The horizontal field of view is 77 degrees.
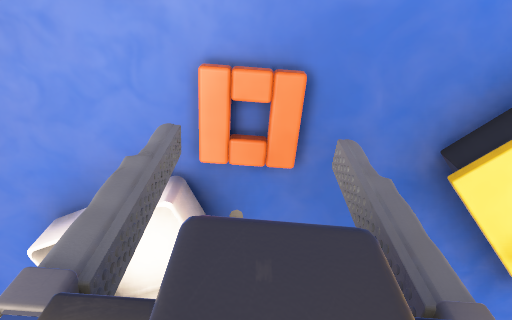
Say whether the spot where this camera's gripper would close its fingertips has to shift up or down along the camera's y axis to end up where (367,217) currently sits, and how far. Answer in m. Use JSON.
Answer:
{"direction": "down", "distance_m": 0.029}

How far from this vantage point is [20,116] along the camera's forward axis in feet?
0.78

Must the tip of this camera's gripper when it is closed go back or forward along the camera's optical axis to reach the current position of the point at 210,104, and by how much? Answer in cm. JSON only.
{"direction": "forward", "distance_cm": 5.0}

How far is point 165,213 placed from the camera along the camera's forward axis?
272mm

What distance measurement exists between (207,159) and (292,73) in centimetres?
8.7

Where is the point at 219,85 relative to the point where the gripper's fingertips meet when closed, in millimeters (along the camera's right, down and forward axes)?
(-25, -42, 43)

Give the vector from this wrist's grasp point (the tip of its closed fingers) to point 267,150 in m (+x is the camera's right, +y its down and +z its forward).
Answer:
(0.007, 0.000, 0.067)

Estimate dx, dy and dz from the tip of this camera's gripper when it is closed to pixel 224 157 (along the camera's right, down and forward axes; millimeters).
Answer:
(-25, 5, 69)

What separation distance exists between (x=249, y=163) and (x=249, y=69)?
0.07 m

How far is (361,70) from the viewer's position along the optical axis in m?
0.22

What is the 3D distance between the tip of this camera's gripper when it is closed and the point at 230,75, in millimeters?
66

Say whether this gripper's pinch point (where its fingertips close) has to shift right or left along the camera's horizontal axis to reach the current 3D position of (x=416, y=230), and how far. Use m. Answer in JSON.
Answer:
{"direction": "right", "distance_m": 0.051}

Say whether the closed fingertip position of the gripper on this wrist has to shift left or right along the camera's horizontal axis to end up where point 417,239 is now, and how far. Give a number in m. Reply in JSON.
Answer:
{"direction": "right", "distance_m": 0.049}

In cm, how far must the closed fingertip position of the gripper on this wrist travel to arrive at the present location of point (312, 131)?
8.3

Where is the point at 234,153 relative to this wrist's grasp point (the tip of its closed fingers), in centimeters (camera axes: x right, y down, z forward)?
(-1.7, 0.2, 6.7)

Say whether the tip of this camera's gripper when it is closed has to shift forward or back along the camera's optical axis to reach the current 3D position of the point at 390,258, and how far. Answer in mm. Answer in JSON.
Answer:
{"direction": "back", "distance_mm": 71}

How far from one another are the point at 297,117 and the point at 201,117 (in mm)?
67

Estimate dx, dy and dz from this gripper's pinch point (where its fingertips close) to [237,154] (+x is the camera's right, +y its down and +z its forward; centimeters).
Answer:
(-1.5, 0.3, 6.7)

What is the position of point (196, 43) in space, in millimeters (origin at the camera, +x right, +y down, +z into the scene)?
(-39, -77, 211)

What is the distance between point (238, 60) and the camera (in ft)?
0.71
